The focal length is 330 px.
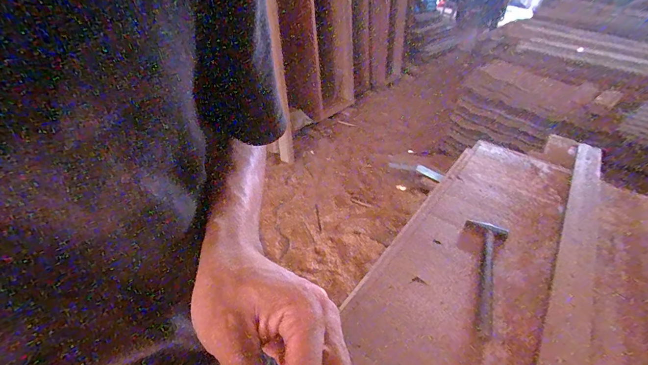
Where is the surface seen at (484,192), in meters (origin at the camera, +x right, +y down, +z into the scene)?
(0.482, 0.029, 0.978)

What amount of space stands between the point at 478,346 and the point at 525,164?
2.712 ft

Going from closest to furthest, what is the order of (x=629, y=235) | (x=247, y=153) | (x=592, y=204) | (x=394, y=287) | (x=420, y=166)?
1. (x=247, y=153)
2. (x=394, y=287)
3. (x=629, y=235)
4. (x=592, y=204)
5. (x=420, y=166)

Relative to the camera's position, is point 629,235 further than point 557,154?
No

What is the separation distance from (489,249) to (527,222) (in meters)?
0.185

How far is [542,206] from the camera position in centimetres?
92.4

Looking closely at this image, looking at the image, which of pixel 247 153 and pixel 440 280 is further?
pixel 440 280

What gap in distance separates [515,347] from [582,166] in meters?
0.971

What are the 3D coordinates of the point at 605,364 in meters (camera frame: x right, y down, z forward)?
(0.478, 0.308, 0.553)

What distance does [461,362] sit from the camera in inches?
21.02

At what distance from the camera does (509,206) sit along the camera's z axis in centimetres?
92.2

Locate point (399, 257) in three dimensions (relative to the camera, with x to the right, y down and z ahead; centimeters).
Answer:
(17.1, 16.8, 73.5)

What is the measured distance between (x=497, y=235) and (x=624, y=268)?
29.7cm

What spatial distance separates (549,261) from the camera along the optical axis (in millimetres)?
736

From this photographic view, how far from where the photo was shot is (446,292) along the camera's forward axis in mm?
644

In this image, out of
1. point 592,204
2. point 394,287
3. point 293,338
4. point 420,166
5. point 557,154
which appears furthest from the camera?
point 420,166

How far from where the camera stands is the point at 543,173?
3.530 feet

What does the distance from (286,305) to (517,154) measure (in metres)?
1.319

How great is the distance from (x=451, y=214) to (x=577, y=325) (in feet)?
1.148

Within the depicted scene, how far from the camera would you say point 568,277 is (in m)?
0.704

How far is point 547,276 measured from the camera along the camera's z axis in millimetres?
708

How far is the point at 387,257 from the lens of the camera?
73.6 centimetres

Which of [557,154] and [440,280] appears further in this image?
[557,154]
